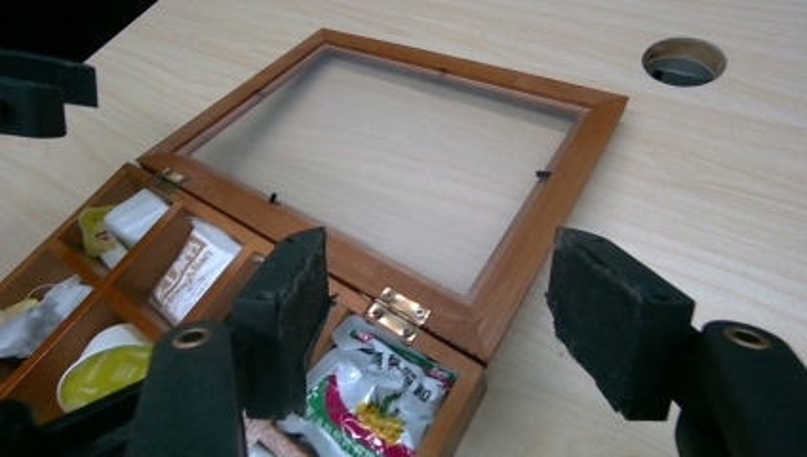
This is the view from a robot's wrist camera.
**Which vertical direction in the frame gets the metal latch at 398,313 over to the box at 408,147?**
Up

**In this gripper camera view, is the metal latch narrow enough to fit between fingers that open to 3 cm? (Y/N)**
Y

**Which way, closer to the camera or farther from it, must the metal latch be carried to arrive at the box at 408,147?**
Farther

